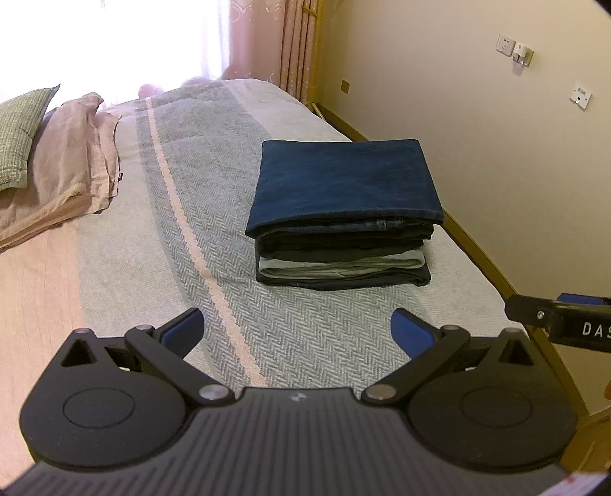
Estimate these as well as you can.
What distance separates the point at x=338, y=298 from the camera?
49.8 centimetres, roughly.

How far from the camera would you say the bed @ x=126, y=244 is?
Around 52.7 centimetres.

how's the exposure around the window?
The window area is blown out to white, while the rest of the room is well exposed.

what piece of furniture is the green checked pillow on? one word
bed

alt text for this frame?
A robot gripper faces a neat pile of folded dark and grey fabric in a bedroom.

